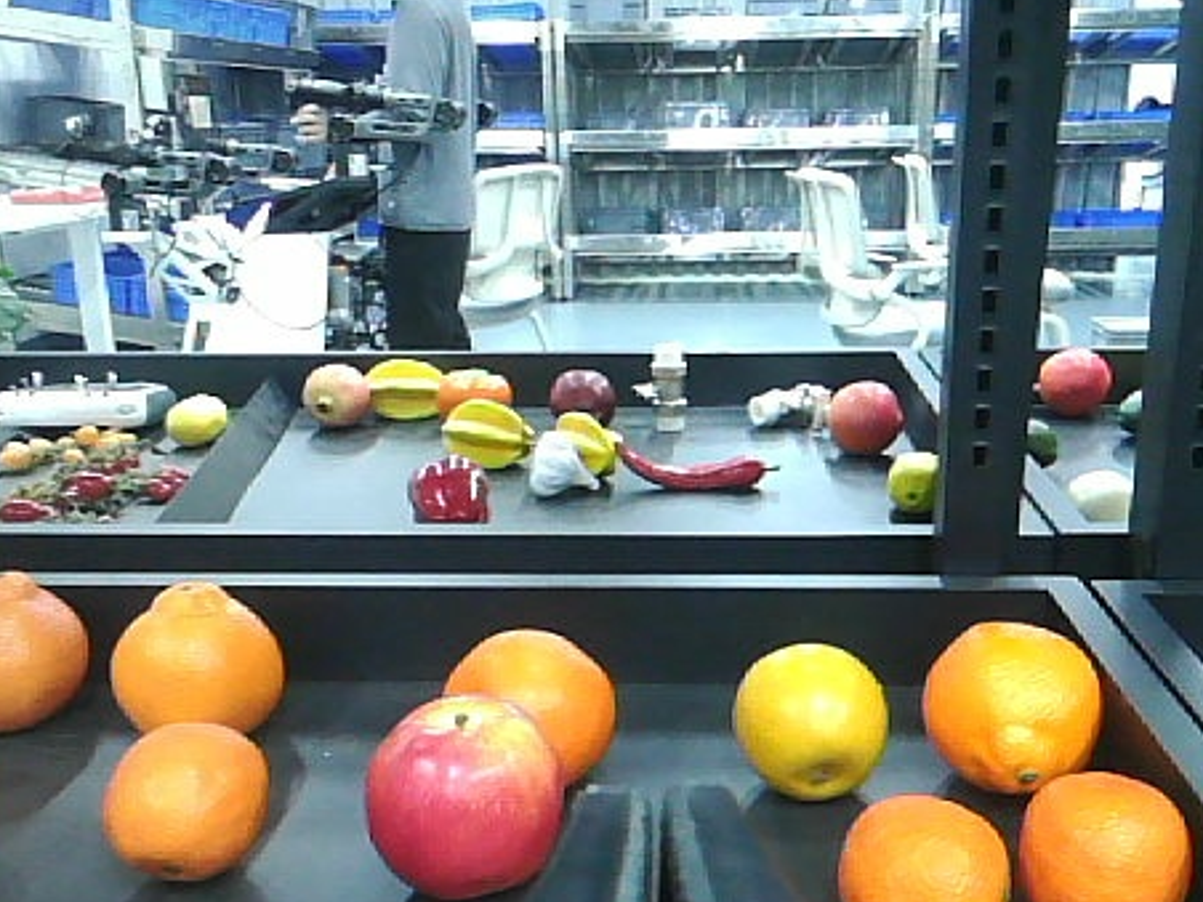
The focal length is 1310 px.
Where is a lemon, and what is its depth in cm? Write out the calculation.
Location: (807, 703)
Opposite edges: (810, 642), (810, 799)
Span in the image = 799 - 642 = 157 px
Actual span ≈ 8.5 cm
Depth = focal length * actual span / span in the image = 1310 * 8.5 / 157 = 70.9 cm
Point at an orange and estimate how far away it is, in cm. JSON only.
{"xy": [3, 647], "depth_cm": 79.3}
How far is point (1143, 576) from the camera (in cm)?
87.7
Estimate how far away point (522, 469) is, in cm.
138.7
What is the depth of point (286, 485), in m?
1.34
